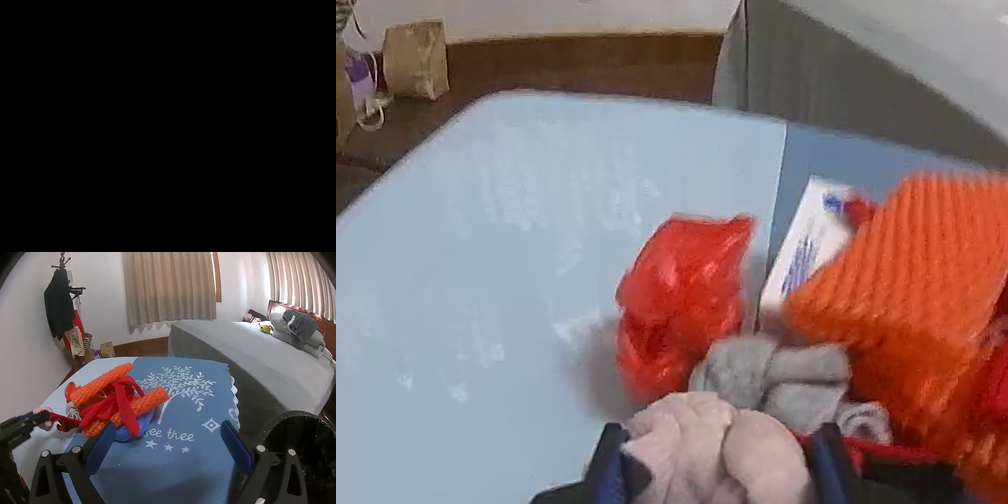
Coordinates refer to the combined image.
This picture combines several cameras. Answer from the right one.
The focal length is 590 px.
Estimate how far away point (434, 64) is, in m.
1.721
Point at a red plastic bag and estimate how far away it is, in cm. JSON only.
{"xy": [679, 295], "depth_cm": 20.0}
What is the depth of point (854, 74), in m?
1.135
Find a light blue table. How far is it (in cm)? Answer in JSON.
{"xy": [338, 360], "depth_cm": 23.7}
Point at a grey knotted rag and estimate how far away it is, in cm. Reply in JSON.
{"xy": [774, 376], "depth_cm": 19.0}
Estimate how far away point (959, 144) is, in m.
0.875
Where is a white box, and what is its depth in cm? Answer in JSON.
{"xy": [808, 244], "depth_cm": 25.4}
